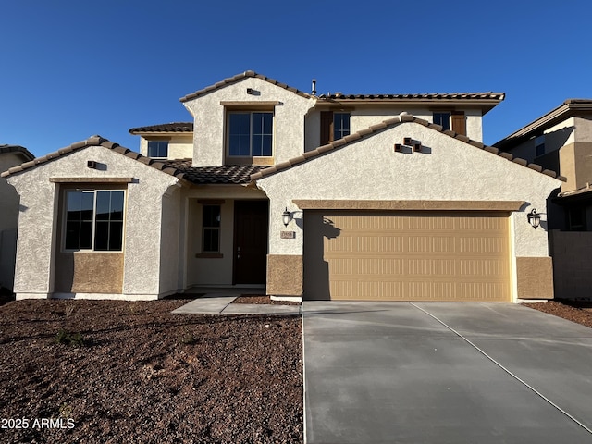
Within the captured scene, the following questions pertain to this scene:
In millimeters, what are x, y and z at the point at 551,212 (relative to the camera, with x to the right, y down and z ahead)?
(12234, -465, 16094)

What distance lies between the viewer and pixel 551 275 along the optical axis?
350 inches

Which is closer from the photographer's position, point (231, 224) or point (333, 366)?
point (333, 366)

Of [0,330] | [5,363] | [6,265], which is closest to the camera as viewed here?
[5,363]

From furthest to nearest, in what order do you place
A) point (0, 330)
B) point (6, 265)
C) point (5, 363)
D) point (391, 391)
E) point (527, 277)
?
1. point (6, 265)
2. point (527, 277)
3. point (0, 330)
4. point (5, 363)
5. point (391, 391)

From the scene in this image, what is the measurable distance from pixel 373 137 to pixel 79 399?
328 inches

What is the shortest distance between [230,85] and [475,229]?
9.68 meters

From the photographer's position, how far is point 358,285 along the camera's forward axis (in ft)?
30.2

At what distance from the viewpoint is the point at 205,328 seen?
21.1 feet

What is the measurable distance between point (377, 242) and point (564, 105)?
12.3m

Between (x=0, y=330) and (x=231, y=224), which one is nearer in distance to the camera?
(x=0, y=330)

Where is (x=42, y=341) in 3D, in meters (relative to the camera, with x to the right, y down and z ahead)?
(-4.29, 2.02, 5.68)

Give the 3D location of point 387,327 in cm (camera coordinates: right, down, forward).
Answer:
(178, 207, 658)

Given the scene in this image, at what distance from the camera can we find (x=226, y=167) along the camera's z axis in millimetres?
12117

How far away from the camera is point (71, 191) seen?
32.1 ft

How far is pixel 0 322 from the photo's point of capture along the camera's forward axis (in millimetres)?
6938

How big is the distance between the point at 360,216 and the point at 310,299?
2660mm

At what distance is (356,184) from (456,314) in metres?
4.03

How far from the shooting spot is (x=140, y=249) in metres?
9.31

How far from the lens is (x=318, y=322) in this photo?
22.9ft

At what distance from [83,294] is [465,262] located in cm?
1061

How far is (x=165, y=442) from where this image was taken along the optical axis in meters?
3.02

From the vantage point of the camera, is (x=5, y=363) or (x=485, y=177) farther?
(x=485, y=177)
